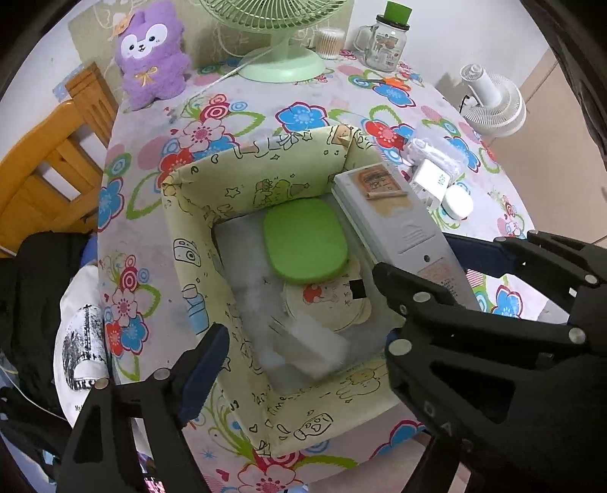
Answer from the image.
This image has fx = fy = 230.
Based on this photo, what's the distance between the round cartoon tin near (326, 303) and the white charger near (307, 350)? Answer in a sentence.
The direct distance between the round cartoon tin near (326, 303) and the white charger near (307, 350) works out to 4.5 cm.
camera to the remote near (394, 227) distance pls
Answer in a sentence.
The remote near (394, 227) lies at roughly 12.3 cm from the camera.
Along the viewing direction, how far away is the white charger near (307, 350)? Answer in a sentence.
The white charger near (307, 350) appears at a camera distance of 18.9 cm.
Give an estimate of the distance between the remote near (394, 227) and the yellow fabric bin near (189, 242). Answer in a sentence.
The estimated distance from the yellow fabric bin near (189, 242) to the remote near (394, 227) is 12.2 cm.
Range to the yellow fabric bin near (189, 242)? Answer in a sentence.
From the viewpoint of this photo, the yellow fabric bin near (189, 242) is 13.2 cm away.
